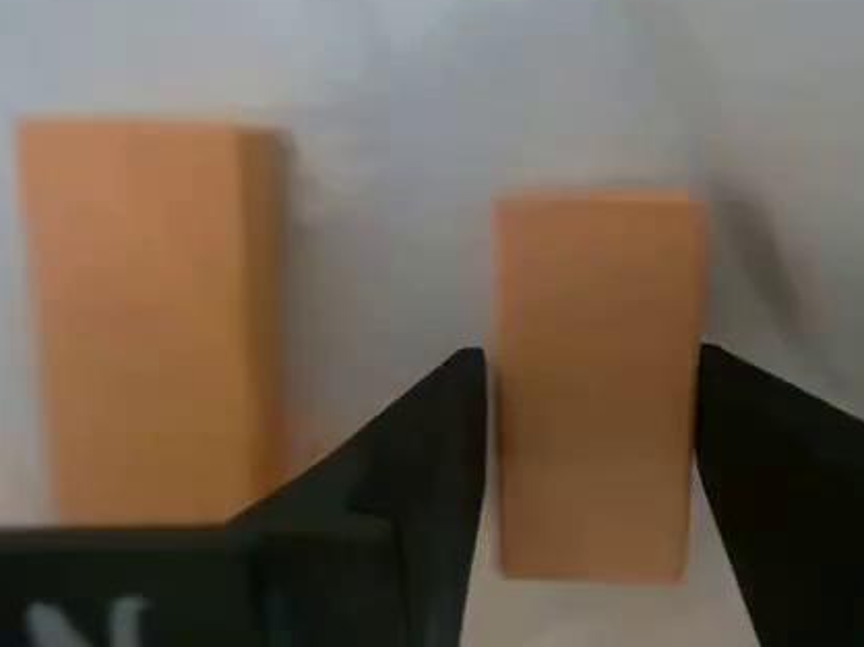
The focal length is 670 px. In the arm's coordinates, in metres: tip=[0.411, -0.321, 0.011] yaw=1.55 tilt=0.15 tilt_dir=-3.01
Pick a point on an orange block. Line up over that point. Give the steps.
Orange block: pixel (596, 379)
Where the gripper would land: (587, 388)
Error right in the image: about 0.001 m
Error up in the image: about 0.004 m
Image right, in the arm's axes = (cos(yaw), sin(yaw)) = (cos(1.55), sin(1.55)) = (0.021, 1.000)
Image up, in the arm's axes = (-sin(yaw), cos(yaw)) = (-1.000, 0.021)
Move = error right * image right + error up * image up = 0.001 * (0.021, 1.000) + 0.004 * (-1.000, 0.021) = (-0.004, 0.001) m
New position = tip + move = (0.411, -0.321) + (-0.004, 0.001) = (0.407, -0.320) m
Distance to move = sqrt((-0.004)^2 + 0.001^2) = 0.004 m
Lined up before the move (within 0.02 m)? 0.004 < 0.02, so yes
